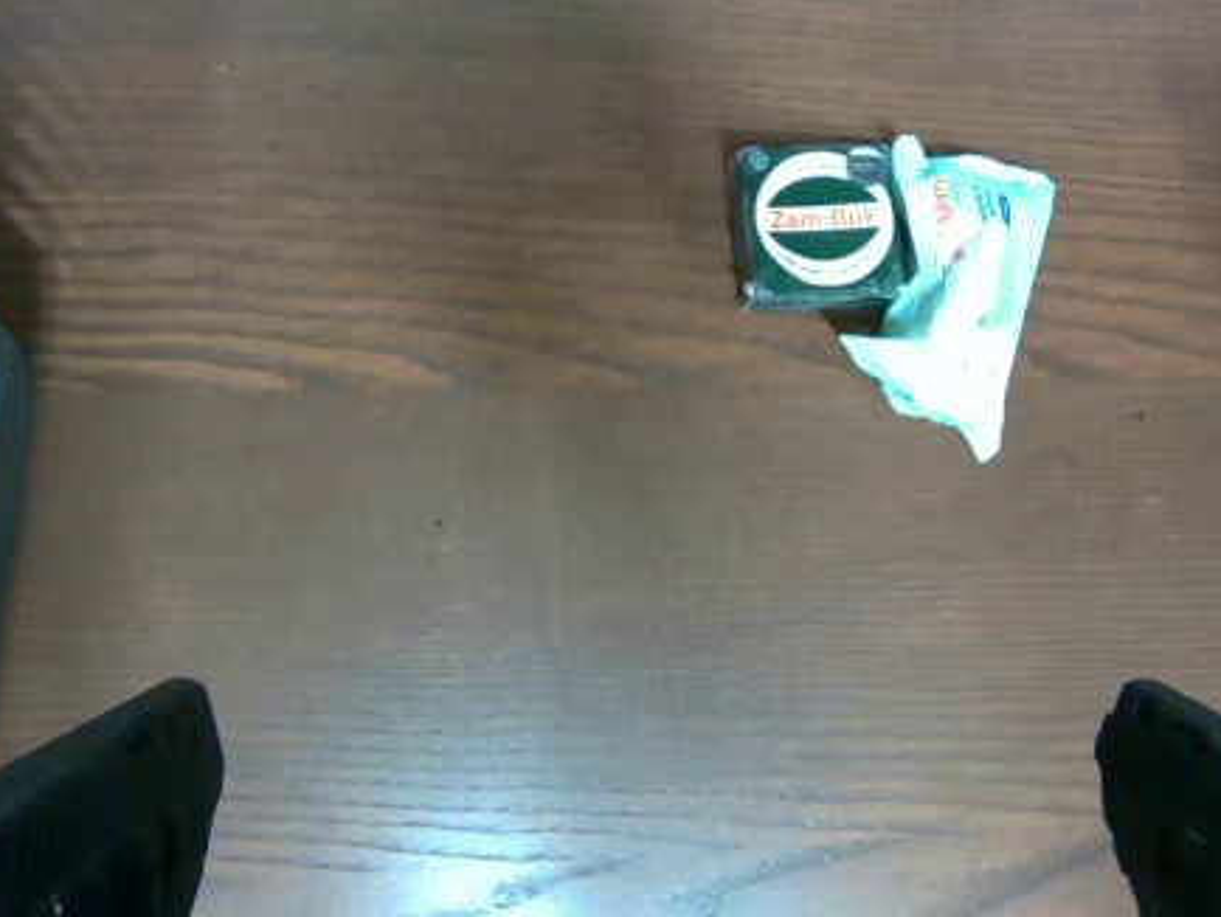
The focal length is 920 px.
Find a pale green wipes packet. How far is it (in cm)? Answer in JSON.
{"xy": [941, 355], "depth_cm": 34.6}
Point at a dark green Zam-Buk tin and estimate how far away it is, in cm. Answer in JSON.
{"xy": [822, 243], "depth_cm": 36.1}
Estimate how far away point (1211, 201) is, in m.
0.41
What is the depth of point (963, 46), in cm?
40.9
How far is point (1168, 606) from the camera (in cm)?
37.7
